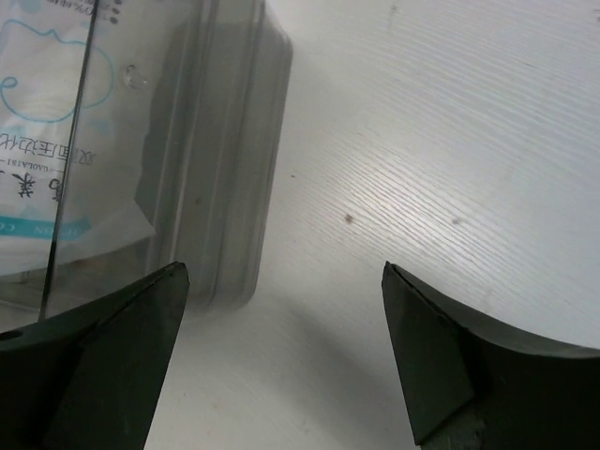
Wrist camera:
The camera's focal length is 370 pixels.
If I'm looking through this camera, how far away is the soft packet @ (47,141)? The soft packet @ (47,141) sits 151 millimeters from the camera.
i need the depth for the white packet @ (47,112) Relative to the camera, the white packet @ (47,112) sits at a depth of 149 millimeters.
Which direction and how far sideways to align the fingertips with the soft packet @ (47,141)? The lateral move that lines the hand up with the soft packet @ (47,141) is 99 millimeters left.
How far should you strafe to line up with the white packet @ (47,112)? Lining my fingers up with the white packet @ (47,112) takes a sideways move of 98 millimeters left.
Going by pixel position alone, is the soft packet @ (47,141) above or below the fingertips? The soft packet @ (47,141) appears above the fingertips in the shot.
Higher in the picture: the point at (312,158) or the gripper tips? The point at (312,158) is higher in the picture.
